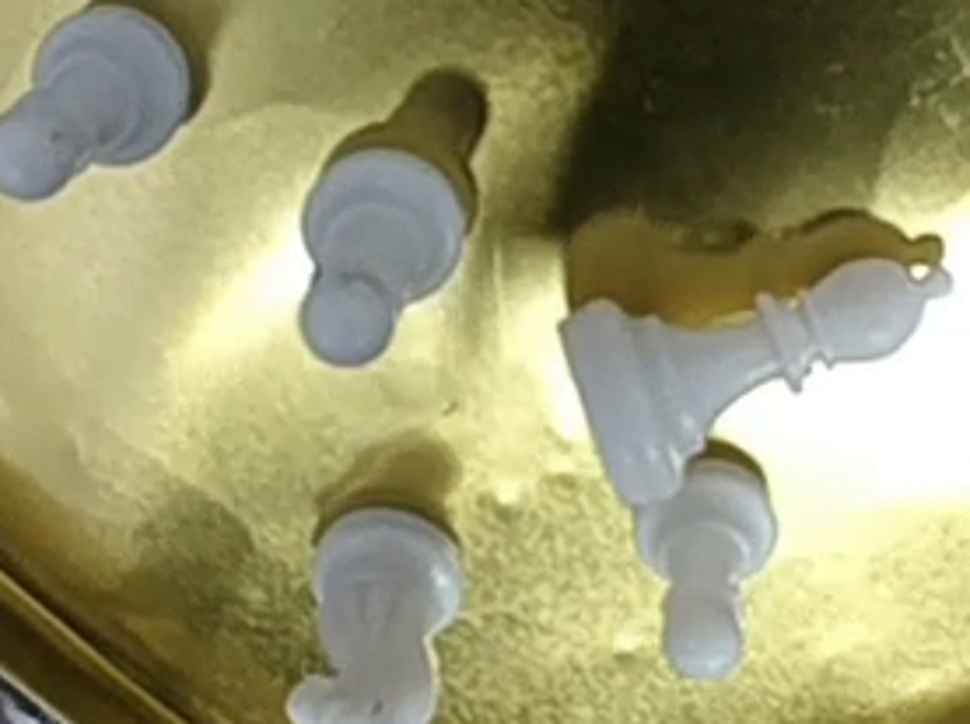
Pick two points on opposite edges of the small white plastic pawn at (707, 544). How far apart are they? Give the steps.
Real span ≈ 2.3 cm
Opposite edges: (707, 456), (707, 680)
Span in pixels = 680 - 456 = 224 px
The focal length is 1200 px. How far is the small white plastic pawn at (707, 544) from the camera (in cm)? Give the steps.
Distance from the camera = focal length * real span / span in pixels = 1200 * 2.3 / 224 = 12.3 cm
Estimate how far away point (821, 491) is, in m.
0.125
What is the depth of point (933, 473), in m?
0.121
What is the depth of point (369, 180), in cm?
11.3
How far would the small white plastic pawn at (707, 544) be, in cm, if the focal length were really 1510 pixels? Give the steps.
Distance from the camera = focal length * real span / span in pixels = 1510 * 2.3 / 224 = 15.5 cm
